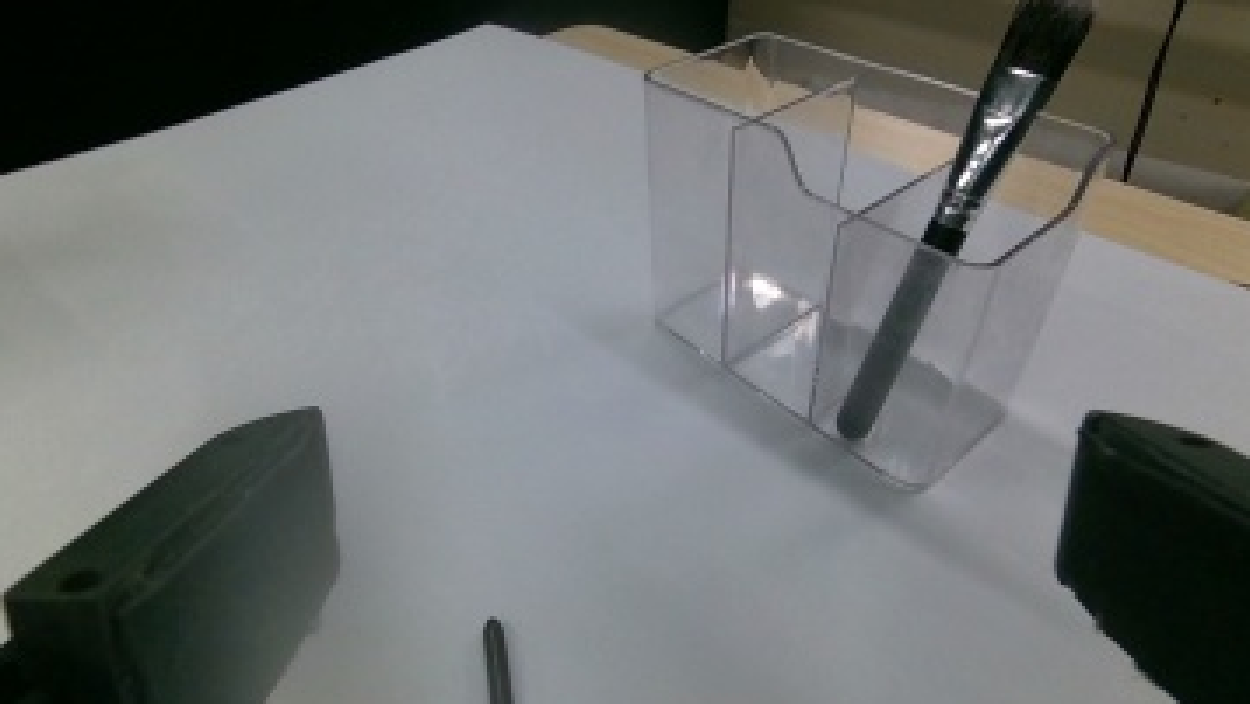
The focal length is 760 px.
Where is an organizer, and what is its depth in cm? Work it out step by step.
Location: (793, 250)
Edges: (780, 405), (891, 69)
Apparent span = √((891 − 780)² + (405 − 69)²) = 354 px
Real span ≈ 11.4 cm
Depth = focal length × real span ÷ apparent span = 760 × 11.4 ÷ 354 = 24.5 cm
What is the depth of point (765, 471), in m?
0.251
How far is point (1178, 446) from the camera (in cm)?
7.5
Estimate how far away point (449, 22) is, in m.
0.949
